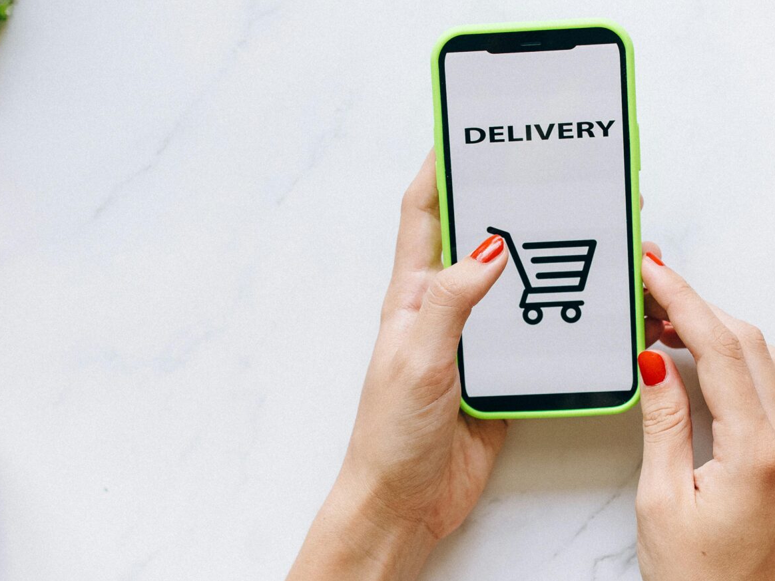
Report the depth value at the green phone case at (634, 188).
(A) 76 centimeters
(B) 51 centimeters
Answer:
B
Tell me how far it is between the green phone case at (634, 188) and the smartphone at (544, 210).
(A) 2 centimeters
(B) 4 centimeters
Answer:
B
Along the viewing direction, how far away is the smartphone at (544, 210)?
(A) 51 centimeters
(B) 105 centimeters
Answer:
A
